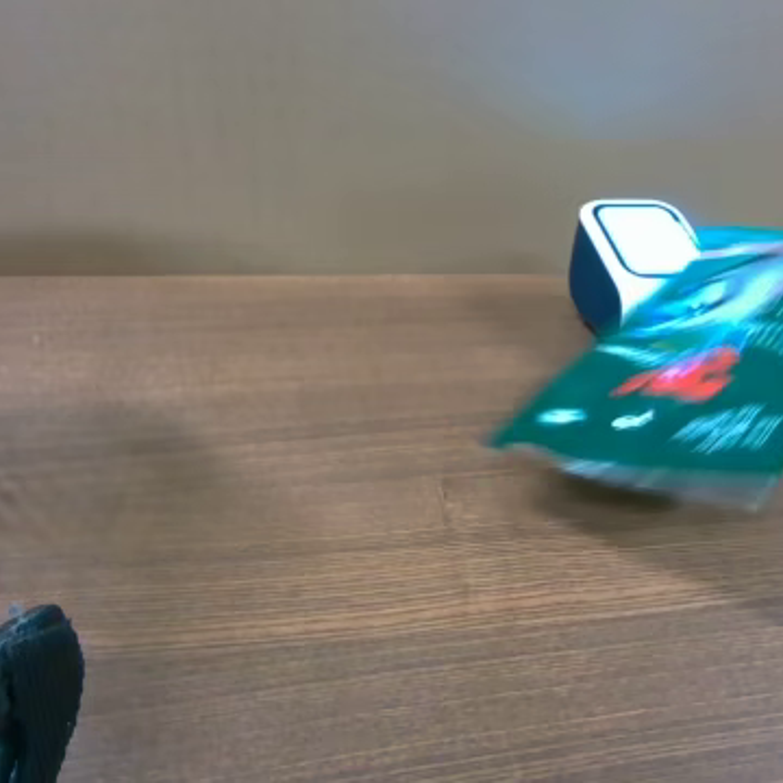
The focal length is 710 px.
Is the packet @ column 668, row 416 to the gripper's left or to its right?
Right.
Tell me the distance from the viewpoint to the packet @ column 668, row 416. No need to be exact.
32 cm.
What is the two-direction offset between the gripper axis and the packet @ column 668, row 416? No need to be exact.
Right 10 cm, then down 8 cm.
